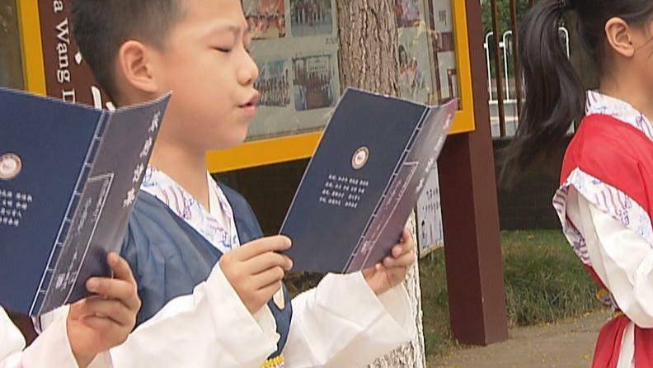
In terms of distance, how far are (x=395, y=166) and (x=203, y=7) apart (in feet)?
1.47

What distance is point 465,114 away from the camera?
31.7ft

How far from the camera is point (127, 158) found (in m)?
2.22

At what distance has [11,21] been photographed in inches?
284

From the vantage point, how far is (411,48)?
9.42 metres

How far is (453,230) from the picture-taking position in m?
9.87

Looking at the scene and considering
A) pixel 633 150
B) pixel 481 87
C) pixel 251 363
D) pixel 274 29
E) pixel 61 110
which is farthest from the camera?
pixel 481 87

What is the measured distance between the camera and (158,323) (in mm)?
2556

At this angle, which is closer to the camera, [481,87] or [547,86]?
[547,86]

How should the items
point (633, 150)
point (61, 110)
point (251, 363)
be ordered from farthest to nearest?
1. point (633, 150)
2. point (251, 363)
3. point (61, 110)

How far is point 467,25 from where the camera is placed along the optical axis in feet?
32.4

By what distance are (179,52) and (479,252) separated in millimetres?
7050

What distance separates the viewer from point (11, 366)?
250 cm

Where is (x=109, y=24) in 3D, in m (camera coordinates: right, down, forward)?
(-0.35, -0.25, 2.95)

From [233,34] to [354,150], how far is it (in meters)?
0.40

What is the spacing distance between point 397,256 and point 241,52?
0.42m

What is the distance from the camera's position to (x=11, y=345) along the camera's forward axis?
102 inches

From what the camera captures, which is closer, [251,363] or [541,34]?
[251,363]

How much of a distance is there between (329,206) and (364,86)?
226 centimetres

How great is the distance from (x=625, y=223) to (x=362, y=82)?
1.72 m

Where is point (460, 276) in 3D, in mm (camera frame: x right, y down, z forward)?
(738, 511, 9978)

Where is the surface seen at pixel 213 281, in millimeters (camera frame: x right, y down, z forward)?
(-159, 137, 2553)

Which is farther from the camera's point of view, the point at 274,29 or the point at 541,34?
the point at 274,29
